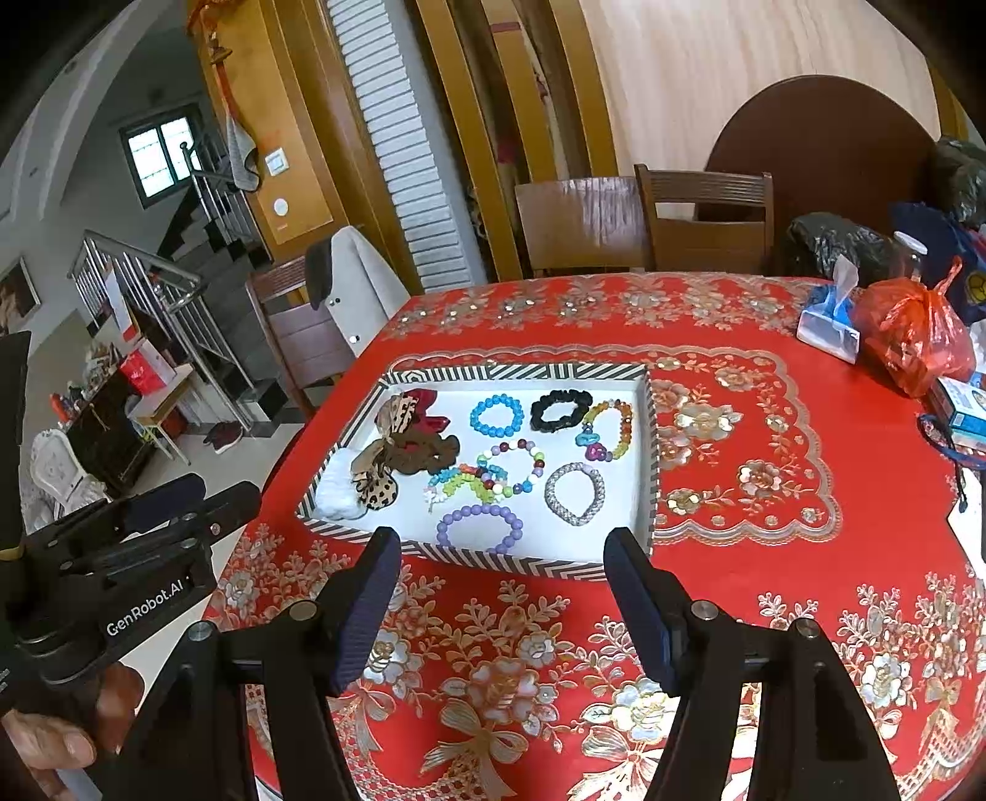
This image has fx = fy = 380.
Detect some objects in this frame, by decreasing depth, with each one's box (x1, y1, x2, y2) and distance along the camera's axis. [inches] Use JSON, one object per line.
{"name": "wooden chair", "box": [246, 257, 354, 420], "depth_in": 40.3}
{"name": "wooden chair", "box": [516, 177, 650, 277], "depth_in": 35.9}
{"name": "wooden chair", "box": [635, 165, 774, 274], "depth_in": 32.0}
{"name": "white striped tray", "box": [296, 362, 659, 581], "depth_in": 16.5}
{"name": "brown fabric scrunchie", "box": [383, 427, 460, 475], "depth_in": 15.6}
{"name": "black scrunchie", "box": [530, 389, 593, 433], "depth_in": 15.1}
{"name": "colorful bead bracelet", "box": [575, 400, 633, 462], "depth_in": 13.9}
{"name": "colorful bead bracelet", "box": [476, 439, 545, 498], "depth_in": 13.5}
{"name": "white fluffy scrunchie", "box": [315, 448, 367, 519], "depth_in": 13.5}
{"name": "colorful bead bracelet", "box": [436, 503, 523, 555], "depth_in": 12.5}

